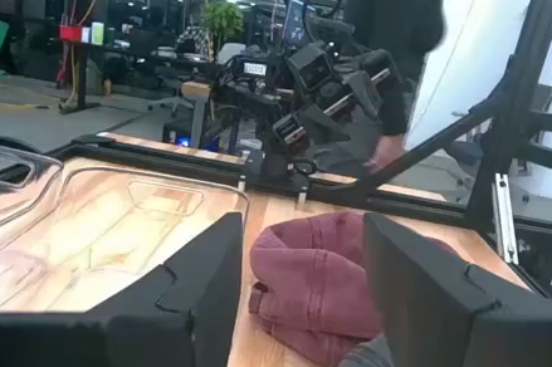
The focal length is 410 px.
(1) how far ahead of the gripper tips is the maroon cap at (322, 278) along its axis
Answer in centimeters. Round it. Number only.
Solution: 19
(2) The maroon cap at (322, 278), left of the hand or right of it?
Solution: right
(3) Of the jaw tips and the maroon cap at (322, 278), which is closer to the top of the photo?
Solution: the jaw tips
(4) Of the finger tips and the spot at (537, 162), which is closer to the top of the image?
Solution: the spot at (537, 162)
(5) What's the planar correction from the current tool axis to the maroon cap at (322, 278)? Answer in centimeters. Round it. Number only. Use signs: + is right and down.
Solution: [3, 15]
